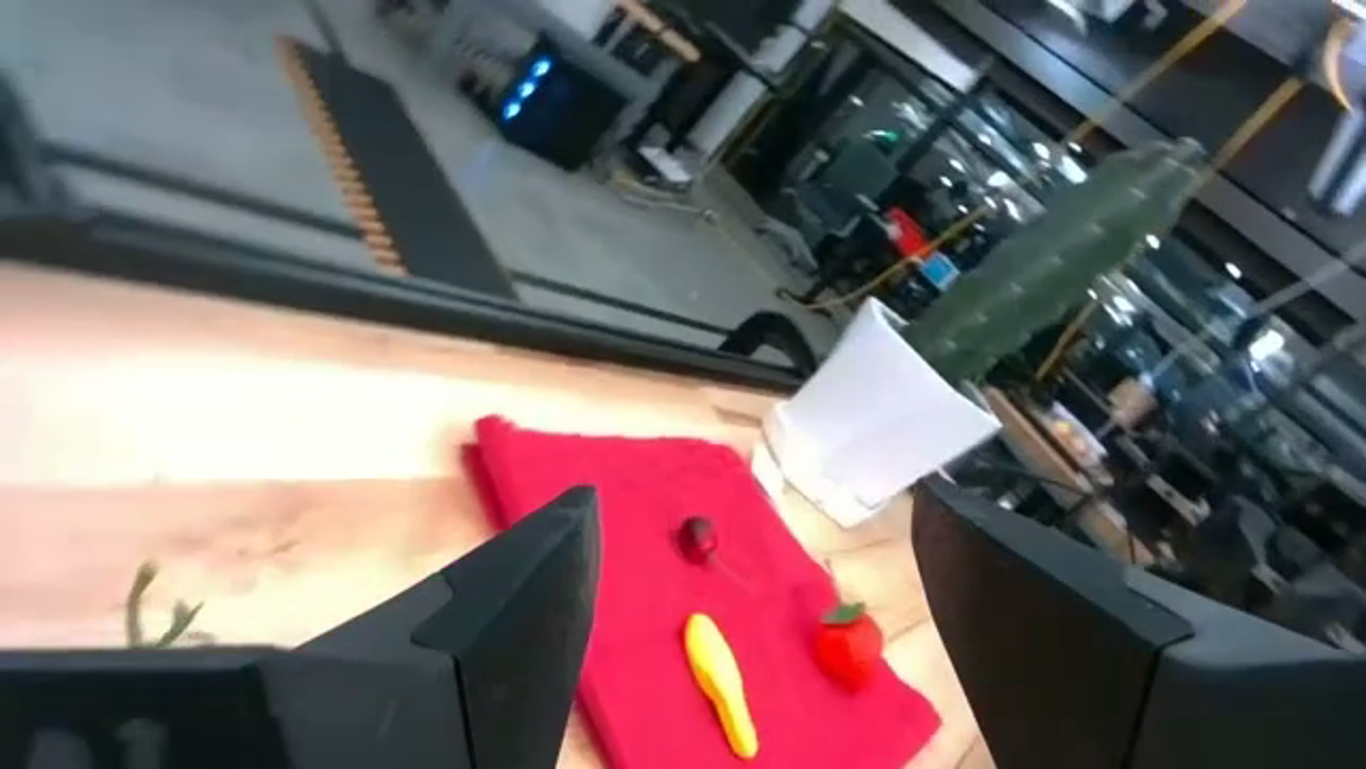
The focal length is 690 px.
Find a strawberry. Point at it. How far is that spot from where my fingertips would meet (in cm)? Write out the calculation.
Where the fingertips would meet: pixel (754, 512), depth ≈ 11.0 cm
Strawberry: pixel (848, 637), depth ≈ 38.4 cm
Forward = object depth − fingertip depth = 38.4 − 11.0 = 27.4 cm
Right of the fingertips ≈ 7.8 cm
Down from the fingertips ≈ 11.8 cm
Distance = √(forward² + right² + down²) = √(27.4² + 7.8² + 11.8²) = 30.8 cm
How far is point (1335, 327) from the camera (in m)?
3.76
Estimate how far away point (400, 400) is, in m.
0.32
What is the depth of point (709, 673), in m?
0.32
